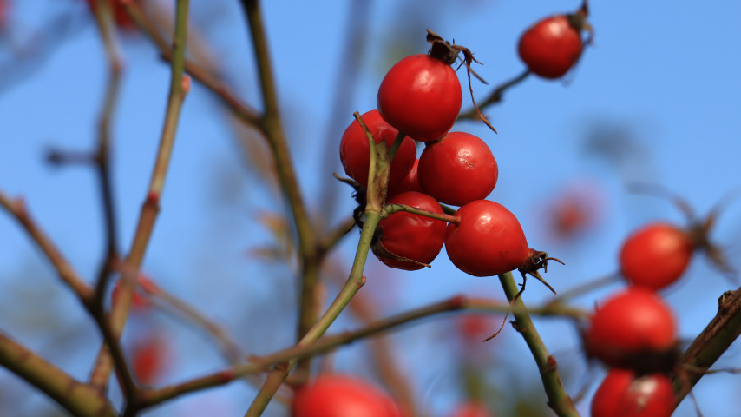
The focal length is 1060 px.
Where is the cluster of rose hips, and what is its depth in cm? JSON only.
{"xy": [449, 159], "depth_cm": 19.0}
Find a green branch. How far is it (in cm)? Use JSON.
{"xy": [155, 179], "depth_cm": 20.8}
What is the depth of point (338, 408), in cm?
15.3
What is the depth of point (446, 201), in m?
0.197
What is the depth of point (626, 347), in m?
0.166
